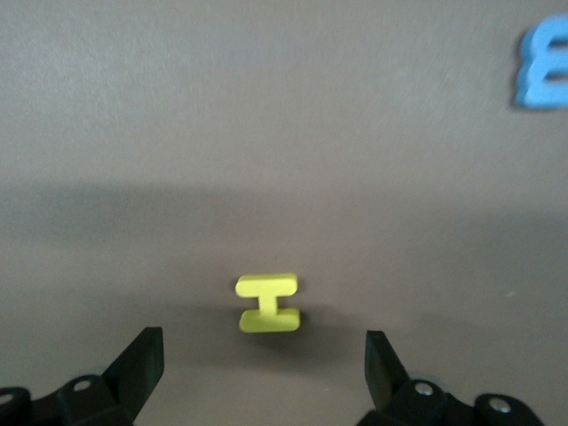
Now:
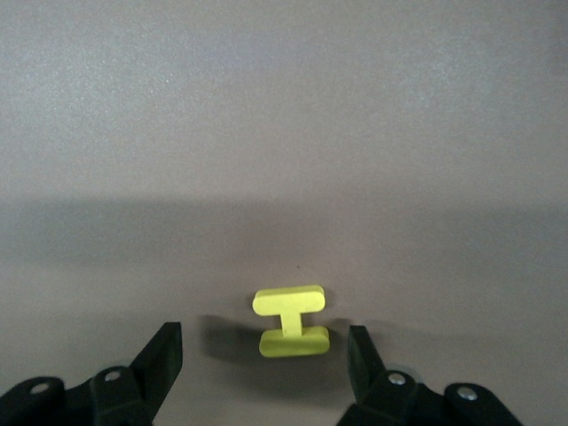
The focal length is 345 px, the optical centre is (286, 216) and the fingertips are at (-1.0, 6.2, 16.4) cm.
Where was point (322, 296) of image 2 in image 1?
[295, 283]
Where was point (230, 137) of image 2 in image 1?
[225, 134]
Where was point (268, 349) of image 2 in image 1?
[247, 325]
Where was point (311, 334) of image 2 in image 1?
[285, 314]
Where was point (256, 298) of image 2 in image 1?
[239, 282]
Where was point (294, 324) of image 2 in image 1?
[270, 305]
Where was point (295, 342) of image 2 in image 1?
[270, 320]
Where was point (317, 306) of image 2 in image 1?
[290, 291]
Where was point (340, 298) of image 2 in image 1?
[311, 285]
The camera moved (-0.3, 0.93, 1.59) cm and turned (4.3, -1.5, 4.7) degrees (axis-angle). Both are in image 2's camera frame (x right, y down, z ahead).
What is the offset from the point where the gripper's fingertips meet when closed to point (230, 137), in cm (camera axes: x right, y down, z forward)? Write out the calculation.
Same point in image 1: (225, 134)
Lens distortion: small
Without the rotation = (225, 134) rotated by (-4.3, 1.5, -4.7) degrees = (230, 166)
Parallax in y = 166 - 137 = 29 px
Pixels from centre = 166 - 216 = -50 px
Depth = (focal length * move down - pixels from centre * move ahead) / parallax = (345 * 0.93 - (-50) * 1.59) / 29 = (320.85 - (-79.5)) / 29 = 400.35 / 29 = 13.8 cm
Right of the camera = (x - centre x) * depth / focal length = (230 - 286) * 13.8 / 345 = -2.2 cm
Down from the camera = (y - centre y) * depth / focal length = (137 - 216) * 13.8 / 345 = -3.2 cm
From the fingertips = (right, down, depth) - fingertips = (-2.2, -3.2, 13.8) - (-1.0, 6.2, 16.4) = (-1.2, -9.4, -2.6) cm
Between the fingers? no
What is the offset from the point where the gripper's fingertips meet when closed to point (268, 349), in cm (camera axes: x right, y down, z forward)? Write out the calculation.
Same point in image 1: (247, 325)
Lens distortion: small
Without the rotation = (247, 325) rotated by (-4.3, 1.5, -4.7) degrees = (266, 356)
Parallax in y = 356 - 349 = 7 px, too small to triangulate
Depth: about 15.3 cm
Right of the camera = (x - centre x) * depth / focal length = (268 - 286) * 15.3 / 345 = -0.8 cm
Down from the camera = (y - centre y) * depth / focal length = (349 - 216) * 15.3 / 345 = 5.9 cm
From the fingertips = (right, down, depth) - fingertips = (-0.8, 5.9, 15.3) - (-1.0, 6.2, 16.4) = (0.2, -0.3, -1.1) cm
Between the fingers? yes
